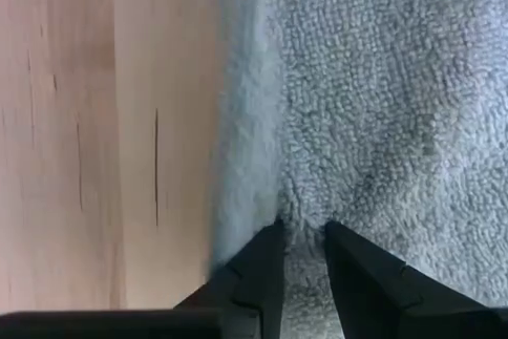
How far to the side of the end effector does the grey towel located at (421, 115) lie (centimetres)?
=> 2.9 cm to the right
